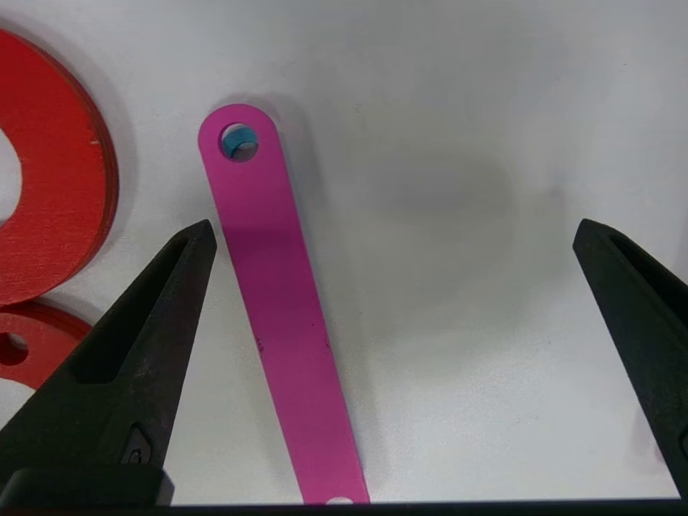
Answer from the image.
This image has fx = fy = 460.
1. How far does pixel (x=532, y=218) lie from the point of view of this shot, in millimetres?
Close to 137 mm.
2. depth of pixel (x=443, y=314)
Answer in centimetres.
Approximately 14.2 cm.
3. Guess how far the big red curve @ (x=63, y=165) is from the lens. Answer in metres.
It's 0.117 m away.
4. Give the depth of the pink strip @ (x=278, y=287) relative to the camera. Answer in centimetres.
It's roughly 12.8 cm from the lens.
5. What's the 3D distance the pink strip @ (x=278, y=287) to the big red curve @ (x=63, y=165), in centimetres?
It comes to 6.1 cm.
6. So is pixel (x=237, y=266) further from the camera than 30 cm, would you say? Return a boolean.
False
